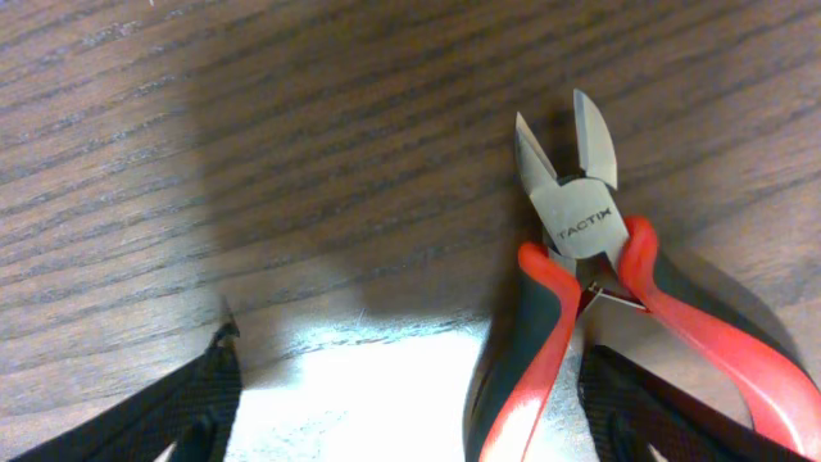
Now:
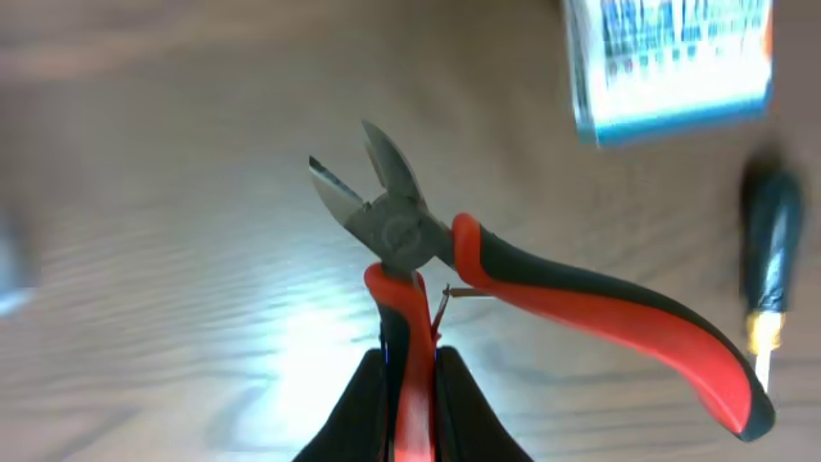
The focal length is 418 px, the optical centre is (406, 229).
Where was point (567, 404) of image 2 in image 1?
out of view
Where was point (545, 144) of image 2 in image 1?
out of view
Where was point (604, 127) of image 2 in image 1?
out of view
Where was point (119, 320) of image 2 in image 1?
out of view
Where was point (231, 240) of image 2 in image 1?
out of view
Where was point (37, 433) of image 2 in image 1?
out of view
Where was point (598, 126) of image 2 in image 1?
out of view
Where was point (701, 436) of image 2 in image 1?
out of view
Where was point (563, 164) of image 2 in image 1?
out of view
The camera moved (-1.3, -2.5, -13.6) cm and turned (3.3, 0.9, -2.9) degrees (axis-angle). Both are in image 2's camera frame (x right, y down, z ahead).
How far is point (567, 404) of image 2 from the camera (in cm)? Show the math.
Same point in image 1: out of view, so can't triangulate
Depth ≈ 24.1 cm
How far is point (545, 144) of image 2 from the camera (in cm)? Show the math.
Same point in image 1: out of view, so can't triangulate
Depth ≈ 20.2 cm
